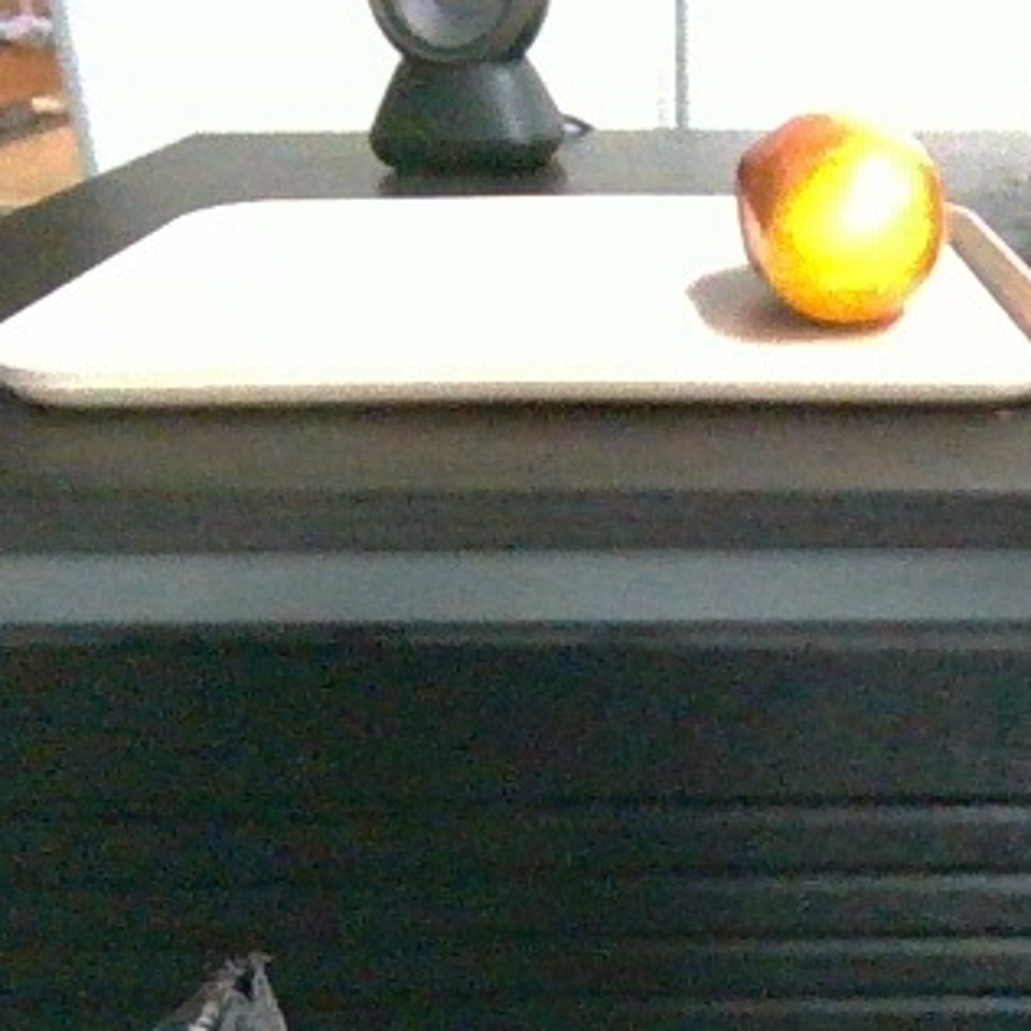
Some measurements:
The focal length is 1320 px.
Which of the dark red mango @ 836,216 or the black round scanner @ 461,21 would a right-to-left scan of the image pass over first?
the dark red mango

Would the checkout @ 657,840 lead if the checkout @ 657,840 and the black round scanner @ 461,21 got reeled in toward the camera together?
yes

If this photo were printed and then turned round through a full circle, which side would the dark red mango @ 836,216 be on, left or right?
right

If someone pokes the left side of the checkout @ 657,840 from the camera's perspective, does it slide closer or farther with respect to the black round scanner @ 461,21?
farther

